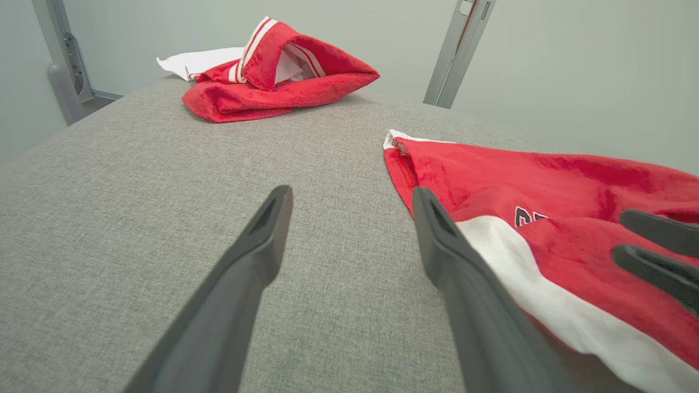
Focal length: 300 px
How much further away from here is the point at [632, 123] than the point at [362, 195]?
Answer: 0.457 m
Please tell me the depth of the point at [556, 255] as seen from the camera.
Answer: 0.183 m
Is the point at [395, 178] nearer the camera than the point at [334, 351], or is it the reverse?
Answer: the point at [334, 351]
